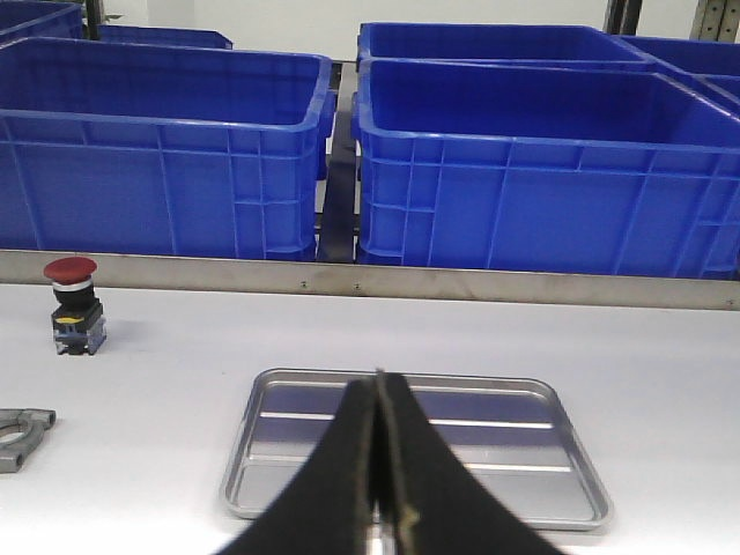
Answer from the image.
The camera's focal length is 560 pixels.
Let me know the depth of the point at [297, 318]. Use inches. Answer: Looks like 21.6 in.
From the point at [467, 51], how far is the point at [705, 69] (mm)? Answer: It's about 395 mm.
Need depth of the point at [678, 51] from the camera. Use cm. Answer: Its depth is about 94.7 cm.
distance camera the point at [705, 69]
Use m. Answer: The point at [705, 69] sits about 0.953 m away.
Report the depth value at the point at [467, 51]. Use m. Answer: Roughly 0.980 m from the viewpoint.
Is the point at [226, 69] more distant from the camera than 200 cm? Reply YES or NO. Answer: NO.
